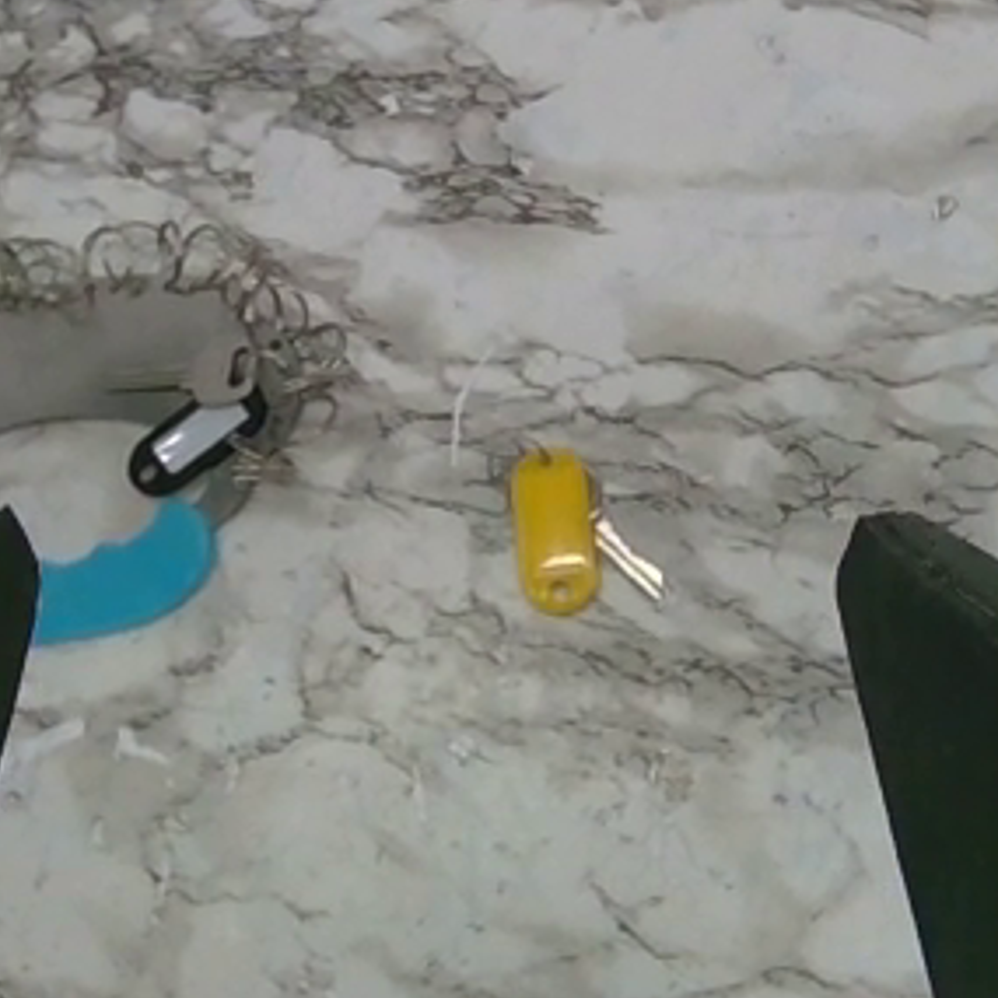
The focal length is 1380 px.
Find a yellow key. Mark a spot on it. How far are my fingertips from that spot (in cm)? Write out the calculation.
Where the fingertips would meet: at (433, 540), depth ≈ 14.9 cm
Yellow key: at (555, 506), depth ≈ 39.4 cm
Forward = object depth - fingertip depth = 39.4 - 14.9 = 24.5 cm
Right of the fingertips ≈ 2.3 cm
Down from the fingertips ≈ 2.0 cm
Total distance = sqrt(forward^2 + right^2 + down^2) = sqrt(24.5^2 + 2.3^2 + 2.0^2) = 24.7 cm
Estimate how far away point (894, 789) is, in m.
0.133
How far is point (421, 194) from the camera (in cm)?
45.4
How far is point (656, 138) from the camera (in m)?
0.443
